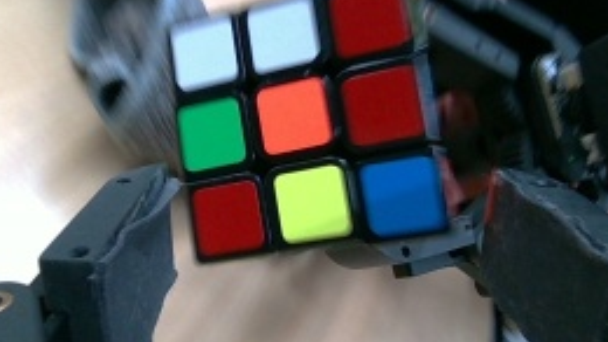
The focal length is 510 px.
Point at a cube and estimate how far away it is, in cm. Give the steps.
Location: (309, 132)
Edge pixels: (182, 138), (436, 99)
Apparent size = √((436 - 182)² + (138 - 99)²) = 257 px
True size ≈ 7.3 cm
Distance from the camera = focal length × true size / apparent size = 510 × 7.3 / 257 = 14.5 cm
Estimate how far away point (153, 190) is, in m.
0.094
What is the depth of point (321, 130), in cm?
14.3
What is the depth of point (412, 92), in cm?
13.7
